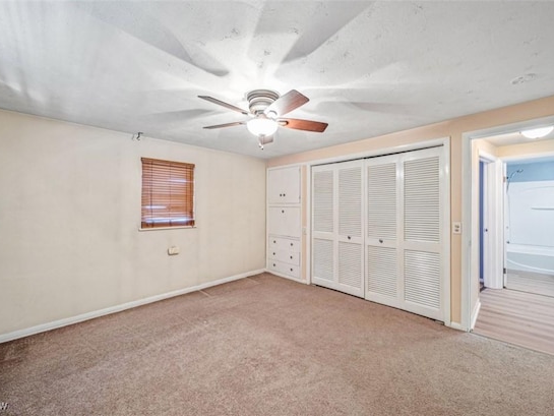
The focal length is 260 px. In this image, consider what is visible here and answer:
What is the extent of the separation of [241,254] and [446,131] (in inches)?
144

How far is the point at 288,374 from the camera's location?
81.1 inches

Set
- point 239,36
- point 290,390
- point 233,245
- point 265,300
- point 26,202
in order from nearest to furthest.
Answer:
point 239,36, point 290,390, point 26,202, point 265,300, point 233,245

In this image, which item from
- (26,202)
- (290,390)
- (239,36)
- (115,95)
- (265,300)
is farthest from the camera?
(265,300)

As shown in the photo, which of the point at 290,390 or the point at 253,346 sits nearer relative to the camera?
the point at 290,390

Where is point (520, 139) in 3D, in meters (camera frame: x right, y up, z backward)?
(3.57, 1.00, -3.73)

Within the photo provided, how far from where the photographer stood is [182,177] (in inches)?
157

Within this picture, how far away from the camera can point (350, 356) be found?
2300 millimetres

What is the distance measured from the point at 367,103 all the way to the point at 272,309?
8.71 ft

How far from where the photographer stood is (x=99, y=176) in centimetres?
320

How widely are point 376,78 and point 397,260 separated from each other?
2.36 meters

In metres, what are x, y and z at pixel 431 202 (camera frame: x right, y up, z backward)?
(1.86, 0.06, -3.07)

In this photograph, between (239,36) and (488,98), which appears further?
(488,98)

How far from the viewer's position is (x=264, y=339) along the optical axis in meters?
2.62

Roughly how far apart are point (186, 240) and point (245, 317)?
5.25 feet

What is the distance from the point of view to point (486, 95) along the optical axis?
222 cm

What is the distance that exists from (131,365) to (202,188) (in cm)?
262

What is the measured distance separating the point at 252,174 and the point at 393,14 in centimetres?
386

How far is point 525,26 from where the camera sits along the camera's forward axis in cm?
137

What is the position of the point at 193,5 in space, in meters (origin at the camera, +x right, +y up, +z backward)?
(-0.40, 0.97, -1.24)

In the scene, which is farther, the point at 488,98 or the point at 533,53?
the point at 488,98

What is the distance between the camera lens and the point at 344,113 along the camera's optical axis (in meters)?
2.65

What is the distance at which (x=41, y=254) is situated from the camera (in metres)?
2.81
